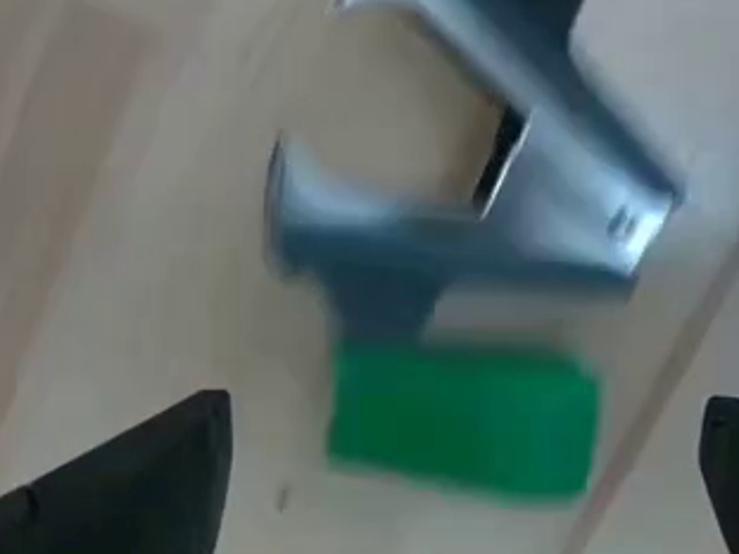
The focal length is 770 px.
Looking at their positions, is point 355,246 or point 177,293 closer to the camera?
point 355,246

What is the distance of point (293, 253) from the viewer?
0.310ft

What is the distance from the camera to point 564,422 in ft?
0.33

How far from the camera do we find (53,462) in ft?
0.41

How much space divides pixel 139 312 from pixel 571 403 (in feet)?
0.22

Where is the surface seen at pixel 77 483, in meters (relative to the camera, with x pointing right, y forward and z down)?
(-0.029, 0.077, 0.021)

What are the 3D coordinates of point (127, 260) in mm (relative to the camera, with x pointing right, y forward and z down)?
(-37, 119, -2)

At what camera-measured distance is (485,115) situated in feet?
0.38

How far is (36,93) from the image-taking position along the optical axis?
0.381ft

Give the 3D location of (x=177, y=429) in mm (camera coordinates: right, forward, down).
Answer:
(-23, 92, 18)

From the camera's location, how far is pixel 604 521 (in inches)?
4.89

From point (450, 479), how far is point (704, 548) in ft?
0.17

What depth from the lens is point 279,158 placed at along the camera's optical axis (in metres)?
0.10

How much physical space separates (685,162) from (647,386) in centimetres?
3.5

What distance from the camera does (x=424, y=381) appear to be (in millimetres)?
100

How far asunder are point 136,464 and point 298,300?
0.04 metres

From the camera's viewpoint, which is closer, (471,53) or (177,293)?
(471,53)

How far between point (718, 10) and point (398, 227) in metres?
0.06

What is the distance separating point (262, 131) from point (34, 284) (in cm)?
4.2

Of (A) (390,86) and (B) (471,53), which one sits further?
(A) (390,86)

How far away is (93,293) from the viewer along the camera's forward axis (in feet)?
0.40
